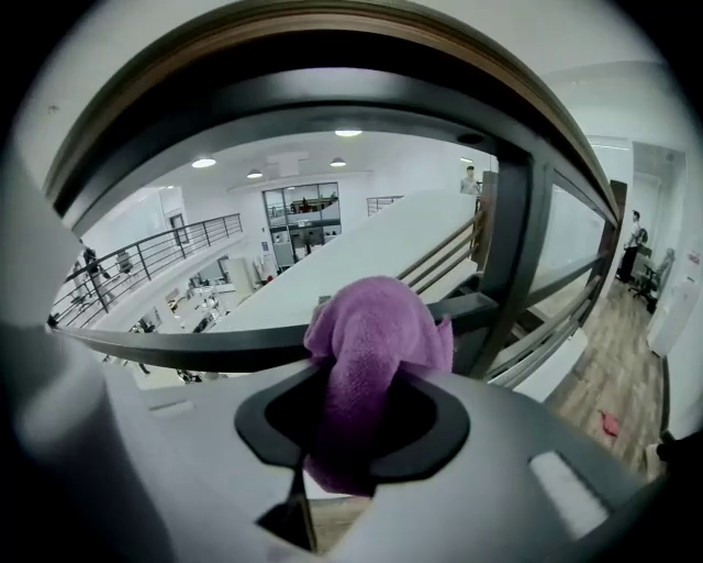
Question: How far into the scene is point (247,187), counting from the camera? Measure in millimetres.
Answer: about 5579 millimetres

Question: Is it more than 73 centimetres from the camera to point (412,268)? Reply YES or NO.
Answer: YES

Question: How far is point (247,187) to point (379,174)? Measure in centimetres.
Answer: about 529 centimetres

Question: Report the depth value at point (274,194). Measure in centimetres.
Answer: about 643 centimetres

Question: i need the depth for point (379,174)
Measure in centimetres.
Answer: about 515 centimetres

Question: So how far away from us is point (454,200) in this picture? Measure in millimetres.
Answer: about 1547 millimetres

